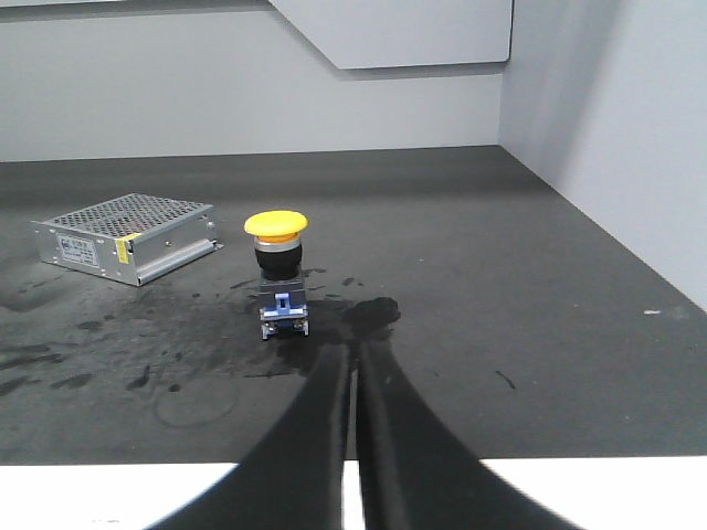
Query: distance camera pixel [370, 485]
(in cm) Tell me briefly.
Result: Its depth is about 9.0cm.
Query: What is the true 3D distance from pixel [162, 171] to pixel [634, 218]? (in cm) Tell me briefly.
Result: ~64.4cm
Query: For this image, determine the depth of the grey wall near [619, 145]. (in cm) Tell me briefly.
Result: It's roughly 48.4cm from the lens.
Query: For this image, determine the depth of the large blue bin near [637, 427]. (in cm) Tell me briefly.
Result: I can't see the large blue bin here.
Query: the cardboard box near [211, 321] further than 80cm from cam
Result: I can't tell, because I don't see any cardboard box.
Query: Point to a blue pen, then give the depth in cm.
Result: I can't spot any blue pen.
